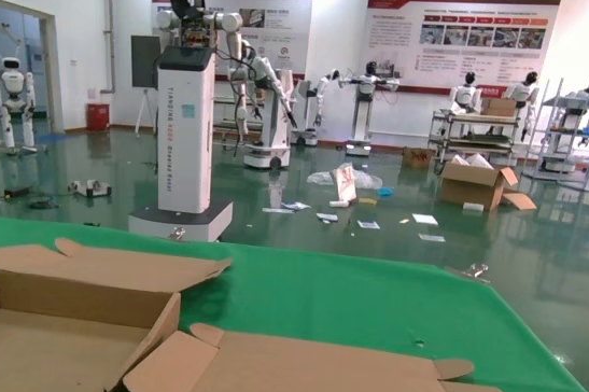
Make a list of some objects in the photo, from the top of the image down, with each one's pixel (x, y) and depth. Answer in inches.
- white humanoid robot: [366, 84]; 255.9 in
- white humanoid robot: [524, 93]; 214.5 in
- white humanoid robot: [465, 98]; 225.5 in
- open brown cardboard box: [492, 107]; 220.6 in
- red box: [97, 114]; 267.8 in
- white humanoid robot: [307, 137]; 273.4 in
- white humanoid robot: [272, 150]; 226.7 in
- clear plastic bag: [363, 180]; 192.8 in
- open brown cardboard box: [461, 184]; 176.9 in

